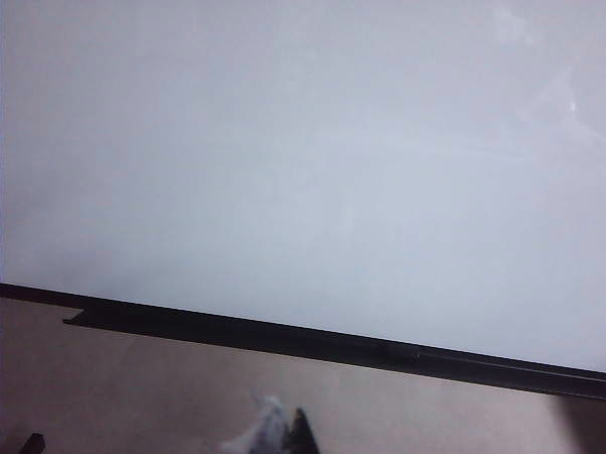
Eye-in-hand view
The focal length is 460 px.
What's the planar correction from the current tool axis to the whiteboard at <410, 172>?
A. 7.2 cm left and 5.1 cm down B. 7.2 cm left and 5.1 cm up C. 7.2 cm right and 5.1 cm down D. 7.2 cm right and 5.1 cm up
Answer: C
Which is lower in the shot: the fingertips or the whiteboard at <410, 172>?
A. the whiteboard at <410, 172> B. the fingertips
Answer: B
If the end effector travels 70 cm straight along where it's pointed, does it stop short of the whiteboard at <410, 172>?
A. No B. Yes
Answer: A
